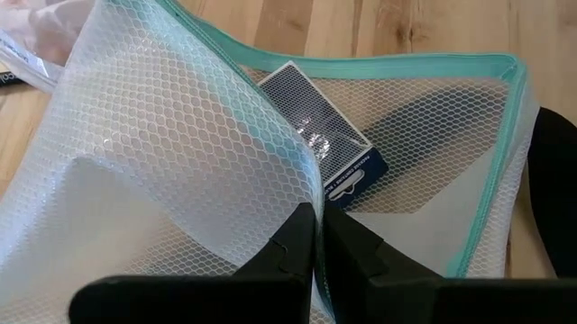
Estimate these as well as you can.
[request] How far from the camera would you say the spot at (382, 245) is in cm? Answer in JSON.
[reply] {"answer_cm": 7.2}
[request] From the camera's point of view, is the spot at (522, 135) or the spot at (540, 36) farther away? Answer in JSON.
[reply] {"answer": "spot at (540, 36)"}
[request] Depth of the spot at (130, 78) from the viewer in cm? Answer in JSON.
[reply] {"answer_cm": 14.4}
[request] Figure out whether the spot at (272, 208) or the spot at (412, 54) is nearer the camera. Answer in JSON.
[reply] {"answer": "spot at (272, 208)"}
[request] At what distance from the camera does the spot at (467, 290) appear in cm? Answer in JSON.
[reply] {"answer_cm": 3.4}
